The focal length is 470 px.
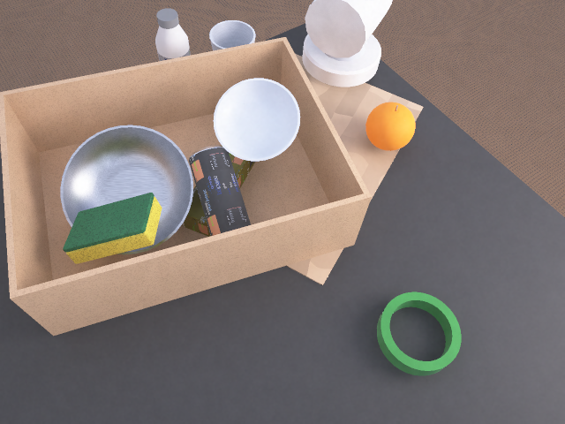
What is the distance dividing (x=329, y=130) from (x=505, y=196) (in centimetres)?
30.7

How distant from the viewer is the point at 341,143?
60.0 cm

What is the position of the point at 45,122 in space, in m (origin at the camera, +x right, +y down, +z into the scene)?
(-0.337, -0.127, 0.676)

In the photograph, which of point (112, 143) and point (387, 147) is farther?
point (387, 147)

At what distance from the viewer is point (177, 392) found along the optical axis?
54.9cm

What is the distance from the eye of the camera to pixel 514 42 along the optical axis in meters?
2.091

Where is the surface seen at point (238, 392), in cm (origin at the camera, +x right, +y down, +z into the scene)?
(-5.1, 21.0, 55.2)

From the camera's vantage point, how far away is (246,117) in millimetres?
643

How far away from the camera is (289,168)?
0.722 metres

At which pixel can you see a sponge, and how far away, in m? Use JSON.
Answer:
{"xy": [114, 229], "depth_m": 0.548}

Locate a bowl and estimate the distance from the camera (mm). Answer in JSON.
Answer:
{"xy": [129, 174], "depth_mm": 646}

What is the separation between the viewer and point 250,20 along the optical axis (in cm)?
209.0

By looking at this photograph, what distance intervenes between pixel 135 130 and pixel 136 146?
2.6cm

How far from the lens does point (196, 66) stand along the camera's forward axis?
685mm

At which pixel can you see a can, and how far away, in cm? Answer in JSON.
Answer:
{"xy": [218, 190], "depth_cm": 59.2}

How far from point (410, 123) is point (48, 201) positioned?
0.535 m

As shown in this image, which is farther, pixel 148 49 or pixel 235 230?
pixel 148 49

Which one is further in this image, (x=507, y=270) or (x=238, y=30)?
(x=238, y=30)

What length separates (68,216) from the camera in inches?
23.58

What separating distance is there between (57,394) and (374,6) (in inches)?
26.98
